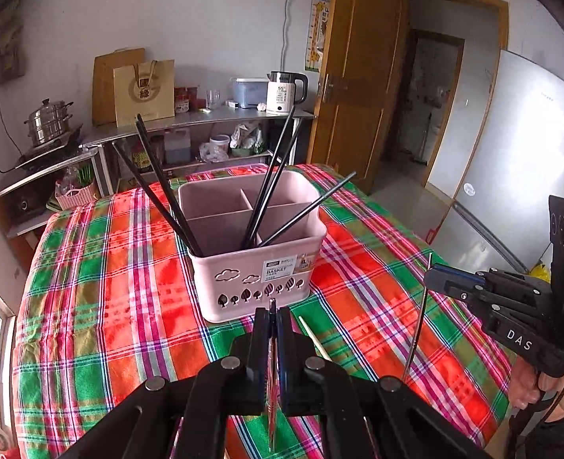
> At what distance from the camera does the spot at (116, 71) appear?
2.5 feet
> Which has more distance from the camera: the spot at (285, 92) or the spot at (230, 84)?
the spot at (230, 84)
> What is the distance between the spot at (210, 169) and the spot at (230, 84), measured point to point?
1.9 feet
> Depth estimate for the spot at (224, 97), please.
4.5 feet
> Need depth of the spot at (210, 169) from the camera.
4.8 feet
